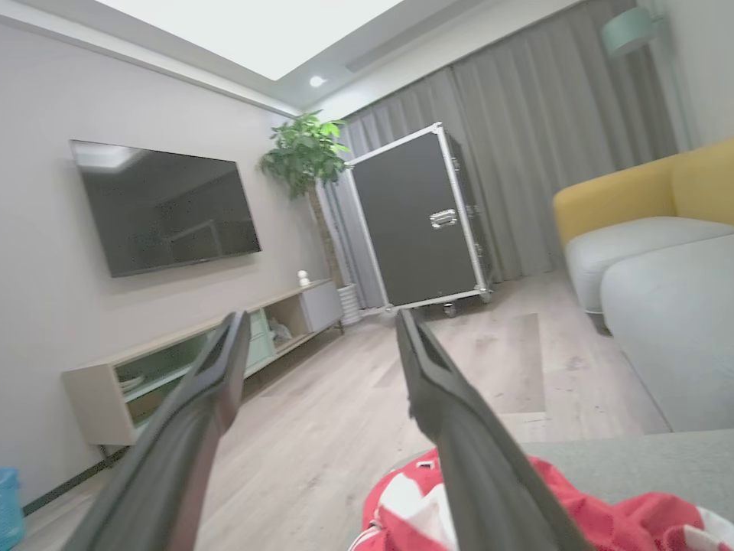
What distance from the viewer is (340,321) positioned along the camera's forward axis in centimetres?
335.2

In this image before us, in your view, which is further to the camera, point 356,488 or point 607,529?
point 356,488

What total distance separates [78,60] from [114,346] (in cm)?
163.0

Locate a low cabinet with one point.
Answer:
[198,360]

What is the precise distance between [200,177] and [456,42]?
2.576 m

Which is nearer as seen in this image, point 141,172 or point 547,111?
point 141,172

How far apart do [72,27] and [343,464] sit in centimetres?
263.2

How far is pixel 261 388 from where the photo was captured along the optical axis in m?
2.259

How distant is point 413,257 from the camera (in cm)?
277.6

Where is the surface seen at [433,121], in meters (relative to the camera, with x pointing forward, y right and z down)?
(3.676, 0.611, -1.452)

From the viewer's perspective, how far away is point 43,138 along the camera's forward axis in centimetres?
165.9

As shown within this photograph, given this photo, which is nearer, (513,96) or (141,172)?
(141,172)

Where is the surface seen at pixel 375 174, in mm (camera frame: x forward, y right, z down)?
(2758, 56, -730)

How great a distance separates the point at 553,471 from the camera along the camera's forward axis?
329 mm

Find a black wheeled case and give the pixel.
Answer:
(419, 222)

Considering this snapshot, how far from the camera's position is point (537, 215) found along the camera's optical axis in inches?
138.28

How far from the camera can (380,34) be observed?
3.232 m

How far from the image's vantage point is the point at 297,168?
129.73 inches

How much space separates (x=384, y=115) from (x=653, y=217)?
7.982ft

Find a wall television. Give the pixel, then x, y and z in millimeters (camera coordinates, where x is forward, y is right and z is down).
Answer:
(167, 207), at (2140, -1203, -413)

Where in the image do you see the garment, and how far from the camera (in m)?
(595, 512), 0.241 m
